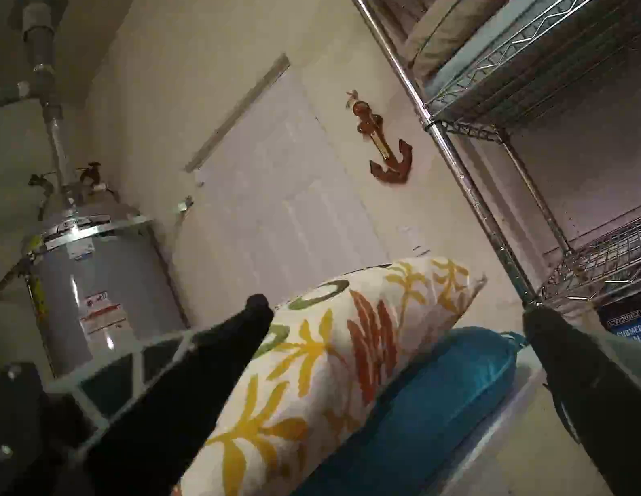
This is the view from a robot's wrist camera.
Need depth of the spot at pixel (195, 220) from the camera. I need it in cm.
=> Close to 205.7 cm.
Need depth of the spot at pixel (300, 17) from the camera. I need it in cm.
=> Roughly 139.8 cm from the viewpoint.
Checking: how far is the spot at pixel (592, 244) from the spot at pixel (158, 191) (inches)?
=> About 82.9 in.
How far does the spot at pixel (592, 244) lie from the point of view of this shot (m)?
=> About 0.864 m.
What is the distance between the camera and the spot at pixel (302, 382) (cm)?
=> The depth is 22.1 cm.
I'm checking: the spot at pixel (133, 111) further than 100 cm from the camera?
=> Yes.
